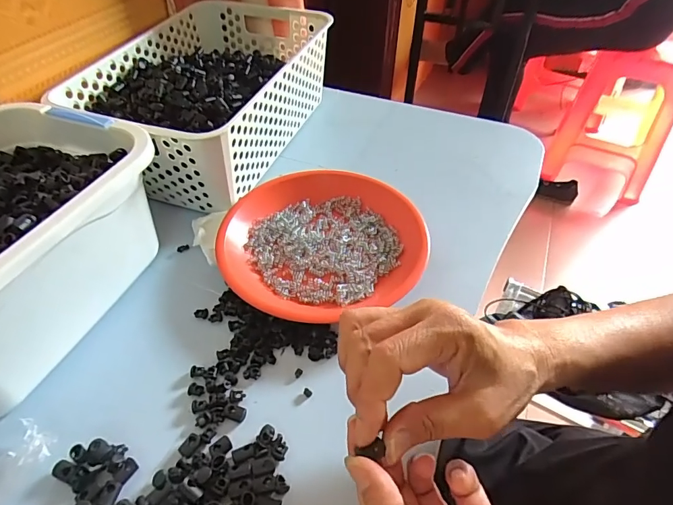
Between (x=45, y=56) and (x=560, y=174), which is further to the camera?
(x=560, y=174)

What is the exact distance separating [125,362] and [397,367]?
234 mm

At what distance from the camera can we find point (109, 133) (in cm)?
36.8

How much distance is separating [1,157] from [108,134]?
0.352 feet

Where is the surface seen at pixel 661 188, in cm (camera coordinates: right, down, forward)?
(124.7, -24.8, 170.4)

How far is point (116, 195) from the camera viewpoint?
322mm

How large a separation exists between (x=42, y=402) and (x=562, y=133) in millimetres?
1561

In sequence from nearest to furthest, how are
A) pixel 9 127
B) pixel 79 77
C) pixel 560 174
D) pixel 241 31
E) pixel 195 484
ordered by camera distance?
1. pixel 195 484
2. pixel 9 127
3. pixel 79 77
4. pixel 241 31
5. pixel 560 174

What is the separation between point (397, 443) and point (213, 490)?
0.128 metres

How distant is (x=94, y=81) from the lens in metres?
0.461

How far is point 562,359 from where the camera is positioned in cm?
27.8

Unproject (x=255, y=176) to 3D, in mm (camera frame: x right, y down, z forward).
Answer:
(-92, -86, 483)

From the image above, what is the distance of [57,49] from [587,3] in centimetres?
128.3

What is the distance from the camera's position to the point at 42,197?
31.5 centimetres

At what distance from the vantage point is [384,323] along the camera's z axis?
0.824 feet

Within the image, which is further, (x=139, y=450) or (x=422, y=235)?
(x=422, y=235)

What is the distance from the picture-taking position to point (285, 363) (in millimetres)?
347

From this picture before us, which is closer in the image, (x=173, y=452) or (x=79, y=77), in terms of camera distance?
(x=173, y=452)

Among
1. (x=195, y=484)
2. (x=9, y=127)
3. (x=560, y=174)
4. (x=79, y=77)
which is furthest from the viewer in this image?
(x=560, y=174)

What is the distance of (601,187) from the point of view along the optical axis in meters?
1.433

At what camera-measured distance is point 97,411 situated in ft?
1.019

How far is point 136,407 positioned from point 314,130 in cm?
38.4

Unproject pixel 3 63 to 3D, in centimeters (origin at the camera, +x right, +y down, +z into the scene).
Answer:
(-31.1, -17.6, 39.0)
